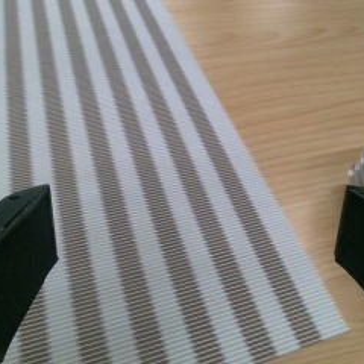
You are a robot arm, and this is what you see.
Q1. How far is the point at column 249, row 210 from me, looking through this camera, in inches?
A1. ~7.0 in.

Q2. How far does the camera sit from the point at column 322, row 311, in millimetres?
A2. ~152 mm.

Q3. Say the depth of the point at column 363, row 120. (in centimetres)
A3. ~23.9 cm.

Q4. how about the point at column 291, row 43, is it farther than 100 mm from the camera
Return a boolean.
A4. True

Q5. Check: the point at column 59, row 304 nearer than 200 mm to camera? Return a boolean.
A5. True

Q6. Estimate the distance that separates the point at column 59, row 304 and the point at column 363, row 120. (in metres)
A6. ~0.228 m.

